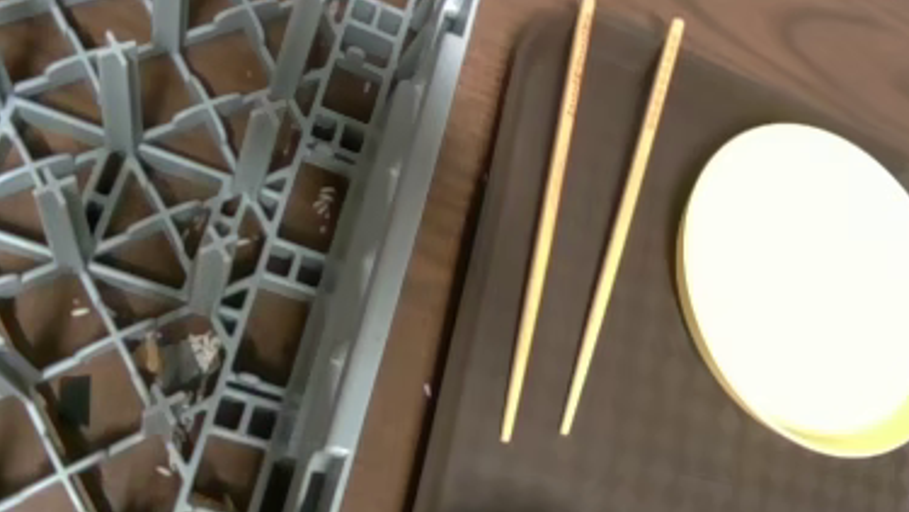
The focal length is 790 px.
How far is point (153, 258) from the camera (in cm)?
32.6
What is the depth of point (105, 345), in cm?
30.5
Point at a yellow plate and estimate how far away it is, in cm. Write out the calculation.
Position in the image: (818, 299)
Edge pixels: (739, 136), (894, 446)
Size in the image = √((894 − 739)² + (446 − 136)²) = 347 px
True size ≈ 18.6 cm
Depth = focal length × true size / size in the image = 790 × 18.6 / 347 = 42.3 cm
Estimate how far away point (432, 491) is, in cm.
34.6
